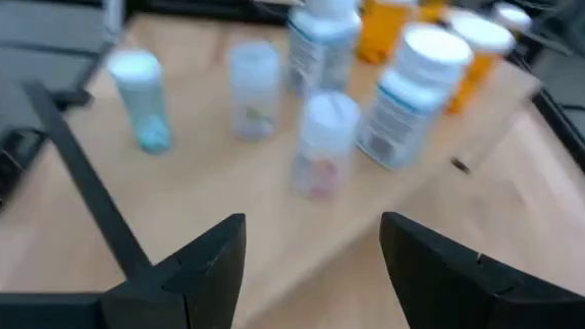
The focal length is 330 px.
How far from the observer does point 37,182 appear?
13.91 inches

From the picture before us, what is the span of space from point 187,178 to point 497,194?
0.396 metres

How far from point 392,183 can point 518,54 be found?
2.007 ft

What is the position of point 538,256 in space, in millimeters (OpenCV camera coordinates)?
(273, 102, 370)

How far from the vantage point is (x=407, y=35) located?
7.54 inches

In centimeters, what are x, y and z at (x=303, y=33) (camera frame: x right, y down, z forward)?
(0.7, -9.4, 23.6)

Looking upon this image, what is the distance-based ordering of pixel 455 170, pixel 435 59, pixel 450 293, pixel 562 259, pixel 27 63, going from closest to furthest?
1. pixel 450 293
2. pixel 435 59
3. pixel 562 259
4. pixel 455 170
5. pixel 27 63

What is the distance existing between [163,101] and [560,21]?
3669 millimetres

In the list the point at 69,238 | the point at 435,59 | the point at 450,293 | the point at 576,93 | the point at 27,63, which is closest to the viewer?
the point at 450,293

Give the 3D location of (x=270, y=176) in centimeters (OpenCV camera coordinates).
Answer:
(-1.4, 0.8, 21.3)

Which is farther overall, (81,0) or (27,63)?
(27,63)

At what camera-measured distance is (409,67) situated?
189mm

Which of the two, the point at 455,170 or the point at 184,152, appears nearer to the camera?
the point at 184,152

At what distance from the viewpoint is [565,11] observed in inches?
110.69

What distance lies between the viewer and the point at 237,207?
0.195 metres

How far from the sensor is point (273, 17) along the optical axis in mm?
626

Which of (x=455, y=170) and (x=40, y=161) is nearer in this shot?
(x=40, y=161)

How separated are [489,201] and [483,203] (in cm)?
1.0

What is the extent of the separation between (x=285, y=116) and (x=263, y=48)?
2.43 inches

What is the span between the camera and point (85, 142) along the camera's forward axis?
213 millimetres

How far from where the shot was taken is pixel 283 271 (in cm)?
17.3

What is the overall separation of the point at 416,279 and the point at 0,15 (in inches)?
111.17

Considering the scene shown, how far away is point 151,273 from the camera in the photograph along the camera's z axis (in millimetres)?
63
